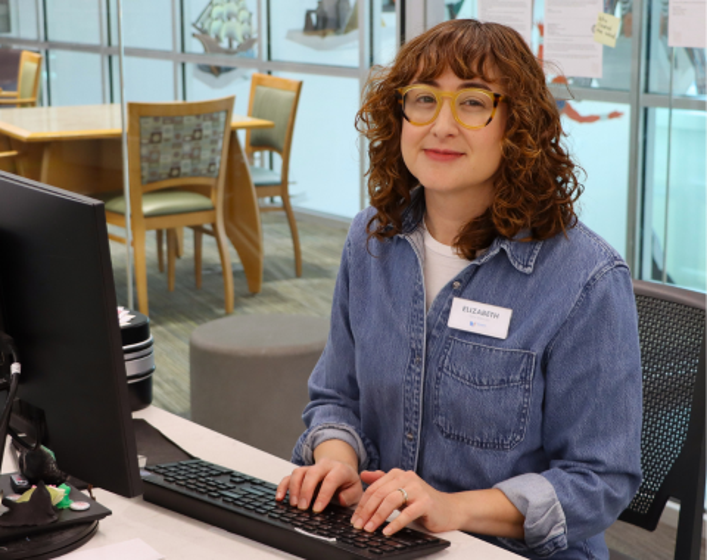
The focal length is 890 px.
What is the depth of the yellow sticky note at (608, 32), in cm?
247.9
